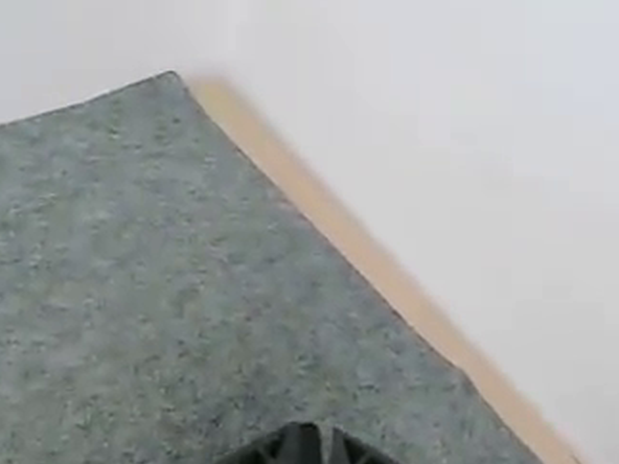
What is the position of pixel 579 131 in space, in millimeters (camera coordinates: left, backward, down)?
(-134, -425, -50)

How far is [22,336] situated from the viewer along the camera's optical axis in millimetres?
455

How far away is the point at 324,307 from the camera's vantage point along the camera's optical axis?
1.675 ft

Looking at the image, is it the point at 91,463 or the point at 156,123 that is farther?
the point at 156,123

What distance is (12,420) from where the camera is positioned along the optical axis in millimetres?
423

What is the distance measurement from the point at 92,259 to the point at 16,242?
0.042 metres

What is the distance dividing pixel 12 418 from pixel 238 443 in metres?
0.109

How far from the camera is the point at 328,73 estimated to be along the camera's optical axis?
21.89 inches

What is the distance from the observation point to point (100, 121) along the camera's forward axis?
57.3cm

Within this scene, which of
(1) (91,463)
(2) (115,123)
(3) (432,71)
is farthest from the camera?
(2) (115,123)

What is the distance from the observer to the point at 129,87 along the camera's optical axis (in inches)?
23.68

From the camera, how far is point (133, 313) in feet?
1.574

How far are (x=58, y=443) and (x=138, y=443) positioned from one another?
0.122 feet

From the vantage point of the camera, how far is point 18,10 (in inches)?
20.17

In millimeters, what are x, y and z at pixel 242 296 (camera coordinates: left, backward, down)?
(39, -503, 37)

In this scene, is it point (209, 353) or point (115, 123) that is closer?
point (209, 353)

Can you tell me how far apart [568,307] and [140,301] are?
9.29 inches
